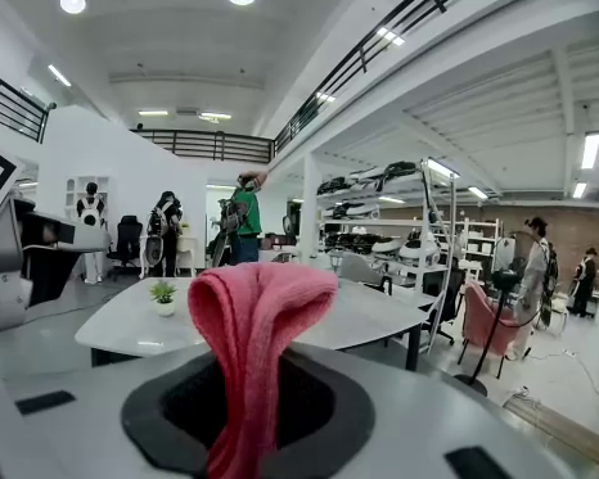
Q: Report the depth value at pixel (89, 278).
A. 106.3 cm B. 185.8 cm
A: B.
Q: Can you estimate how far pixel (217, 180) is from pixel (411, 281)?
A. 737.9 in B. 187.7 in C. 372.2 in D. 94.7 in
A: B.
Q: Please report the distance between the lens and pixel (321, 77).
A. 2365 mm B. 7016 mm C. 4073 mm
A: C.
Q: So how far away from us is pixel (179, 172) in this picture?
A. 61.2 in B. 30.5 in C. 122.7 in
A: C.
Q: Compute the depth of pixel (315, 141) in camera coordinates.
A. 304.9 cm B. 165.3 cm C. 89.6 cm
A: A.
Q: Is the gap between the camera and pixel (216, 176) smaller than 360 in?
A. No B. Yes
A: B.
